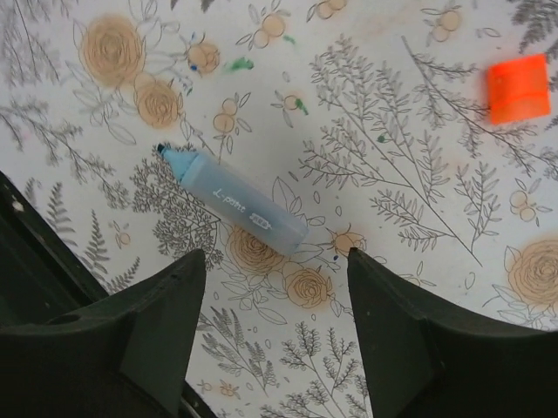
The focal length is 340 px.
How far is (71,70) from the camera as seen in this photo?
20.9cm

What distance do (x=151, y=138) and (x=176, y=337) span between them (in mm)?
142

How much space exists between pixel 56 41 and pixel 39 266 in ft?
0.494

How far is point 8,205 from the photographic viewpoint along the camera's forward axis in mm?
235

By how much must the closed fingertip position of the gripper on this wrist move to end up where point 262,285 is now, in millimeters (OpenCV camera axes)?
(-9, 28, 72)

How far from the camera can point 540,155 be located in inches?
7.34

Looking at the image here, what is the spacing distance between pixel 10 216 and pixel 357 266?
24.4 cm

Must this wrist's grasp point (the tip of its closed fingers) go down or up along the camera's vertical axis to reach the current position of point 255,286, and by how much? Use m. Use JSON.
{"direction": "down", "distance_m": 0.029}

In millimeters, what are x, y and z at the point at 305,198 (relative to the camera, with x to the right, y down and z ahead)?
(16, -8, 207)

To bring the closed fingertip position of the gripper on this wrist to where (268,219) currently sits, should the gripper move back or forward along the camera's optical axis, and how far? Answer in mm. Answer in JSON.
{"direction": "forward", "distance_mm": 49}

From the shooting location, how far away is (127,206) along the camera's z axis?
222 millimetres

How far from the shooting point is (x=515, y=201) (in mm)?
193

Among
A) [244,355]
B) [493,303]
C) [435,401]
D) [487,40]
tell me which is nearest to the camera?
[435,401]

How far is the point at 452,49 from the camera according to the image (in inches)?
7.15

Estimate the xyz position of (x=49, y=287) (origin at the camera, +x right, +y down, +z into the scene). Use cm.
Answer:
(-16.6, 5.4, 24.4)

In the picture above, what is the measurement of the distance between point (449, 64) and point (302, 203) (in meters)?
0.111

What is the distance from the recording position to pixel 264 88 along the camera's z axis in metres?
0.197

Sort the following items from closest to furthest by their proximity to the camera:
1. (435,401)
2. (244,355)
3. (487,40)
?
(435,401) < (487,40) < (244,355)

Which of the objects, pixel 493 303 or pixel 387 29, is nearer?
pixel 387 29

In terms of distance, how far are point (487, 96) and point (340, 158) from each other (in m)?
0.085

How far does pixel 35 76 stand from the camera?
0.212m

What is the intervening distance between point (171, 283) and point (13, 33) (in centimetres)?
21.4

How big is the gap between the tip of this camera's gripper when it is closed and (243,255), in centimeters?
7.3

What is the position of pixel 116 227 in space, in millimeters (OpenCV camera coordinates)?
(-108, 10, 226)

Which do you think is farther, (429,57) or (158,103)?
(158,103)

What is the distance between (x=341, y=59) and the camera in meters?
0.189

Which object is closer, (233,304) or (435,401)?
(435,401)
